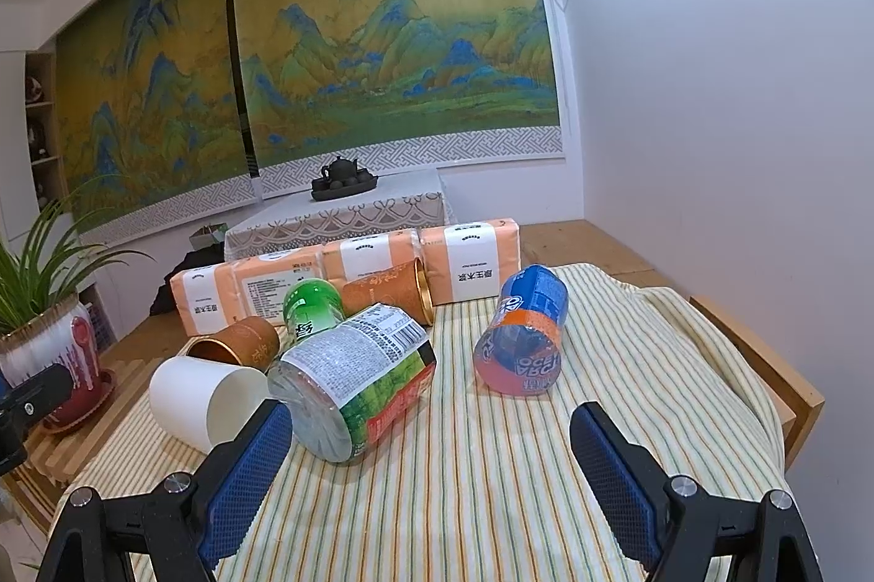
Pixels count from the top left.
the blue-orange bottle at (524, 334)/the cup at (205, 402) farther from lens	the blue-orange bottle
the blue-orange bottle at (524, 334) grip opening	6 centimeters
